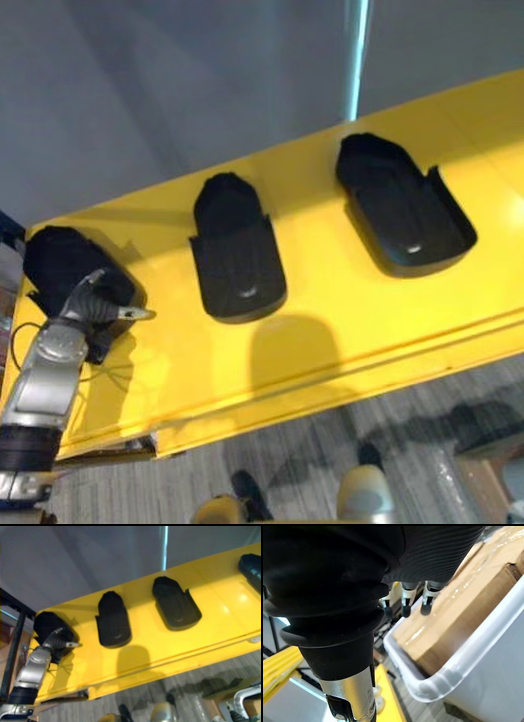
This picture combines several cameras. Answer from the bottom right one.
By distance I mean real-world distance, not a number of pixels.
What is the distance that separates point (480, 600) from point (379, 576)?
0.769 ft

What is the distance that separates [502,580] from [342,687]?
0.303m

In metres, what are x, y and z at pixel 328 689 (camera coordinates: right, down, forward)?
(-0.032, 0.031, 0.064)

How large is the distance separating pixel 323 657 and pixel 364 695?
1.41 inches

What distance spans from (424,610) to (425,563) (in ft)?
0.270

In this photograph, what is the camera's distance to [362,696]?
73 mm

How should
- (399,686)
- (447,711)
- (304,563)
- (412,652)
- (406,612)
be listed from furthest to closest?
(399,686), (447,711), (412,652), (406,612), (304,563)

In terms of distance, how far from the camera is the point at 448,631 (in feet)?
0.728

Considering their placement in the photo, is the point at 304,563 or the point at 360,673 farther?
the point at 360,673

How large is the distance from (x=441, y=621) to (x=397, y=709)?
0.573 m

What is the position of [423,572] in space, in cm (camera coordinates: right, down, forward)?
(2.4, -4.1, 9.0)

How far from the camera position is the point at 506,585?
22.5cm

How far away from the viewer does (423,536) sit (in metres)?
0.062

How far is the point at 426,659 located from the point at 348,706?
17.7 centimetres

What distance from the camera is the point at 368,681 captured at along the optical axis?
2.93 inches

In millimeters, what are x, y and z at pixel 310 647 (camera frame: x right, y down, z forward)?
(-33, 8, 51)

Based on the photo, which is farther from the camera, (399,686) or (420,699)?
(399,686)

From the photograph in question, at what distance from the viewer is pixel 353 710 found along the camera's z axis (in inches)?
2.83

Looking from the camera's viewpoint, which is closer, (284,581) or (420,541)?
(284,581)

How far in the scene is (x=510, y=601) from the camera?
0.604ft

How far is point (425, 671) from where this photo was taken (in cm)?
22.6

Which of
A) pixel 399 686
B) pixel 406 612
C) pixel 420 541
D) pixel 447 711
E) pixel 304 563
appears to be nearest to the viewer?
pixel 304 563

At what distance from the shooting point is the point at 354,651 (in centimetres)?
6.1
